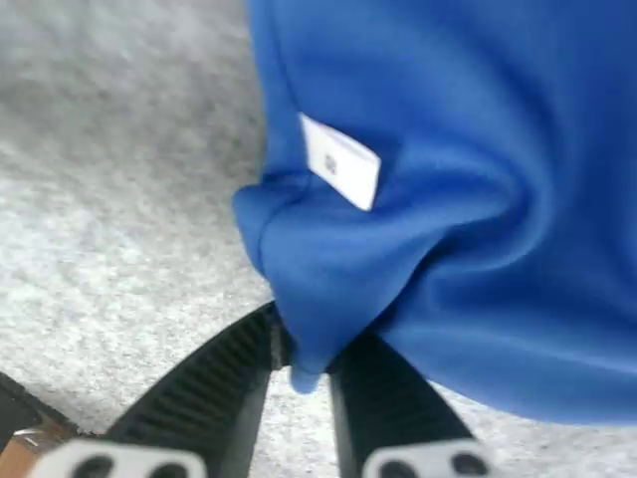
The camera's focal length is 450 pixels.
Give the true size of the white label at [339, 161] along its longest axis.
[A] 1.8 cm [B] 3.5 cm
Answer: A
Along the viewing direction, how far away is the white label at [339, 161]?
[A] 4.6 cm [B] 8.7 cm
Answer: B
